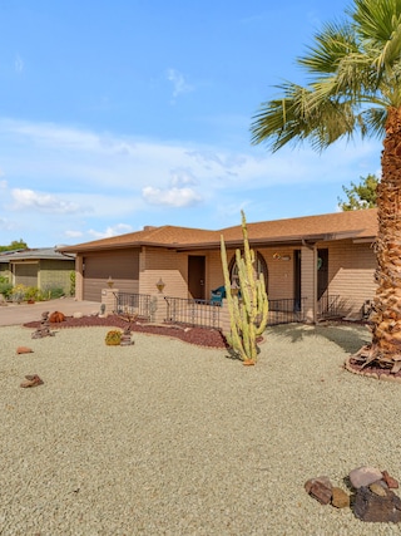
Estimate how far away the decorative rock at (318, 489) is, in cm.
328.0
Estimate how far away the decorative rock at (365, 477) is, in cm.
341.2
